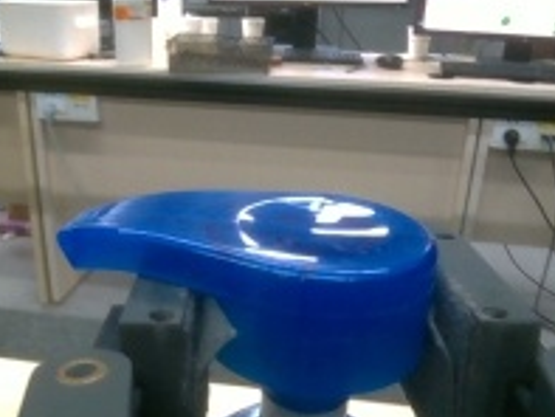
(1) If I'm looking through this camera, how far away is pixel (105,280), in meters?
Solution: 2.05 m.
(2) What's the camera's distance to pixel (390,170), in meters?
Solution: 1.62 m.
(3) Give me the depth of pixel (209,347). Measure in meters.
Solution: 0.08 m.
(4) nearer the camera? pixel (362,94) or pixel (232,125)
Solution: Pixel (362,94).
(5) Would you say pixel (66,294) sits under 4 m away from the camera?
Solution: Yes.
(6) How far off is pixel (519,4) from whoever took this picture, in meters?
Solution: 1.73 m.
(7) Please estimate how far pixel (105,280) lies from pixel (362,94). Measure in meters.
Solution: 1.29 m.
